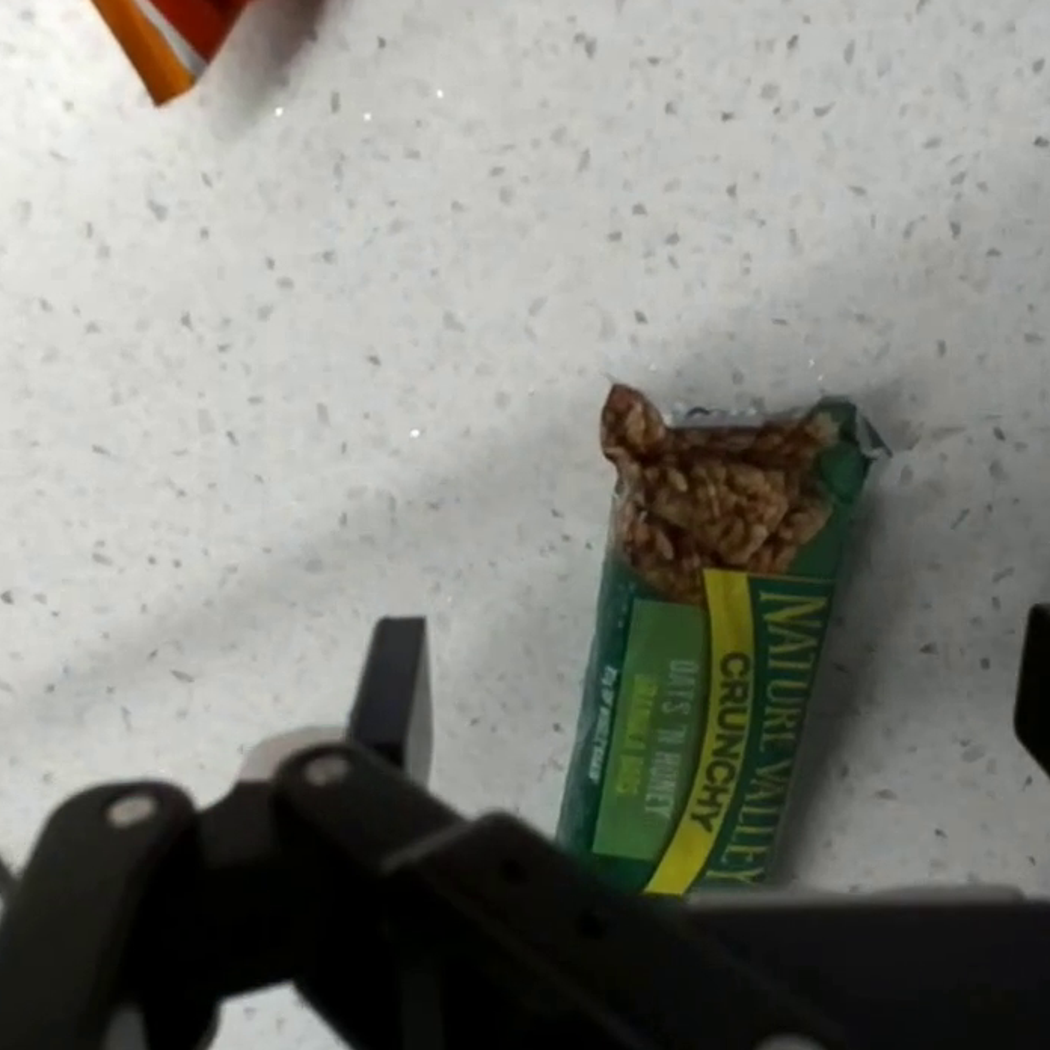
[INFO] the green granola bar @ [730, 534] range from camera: 19 centimetres
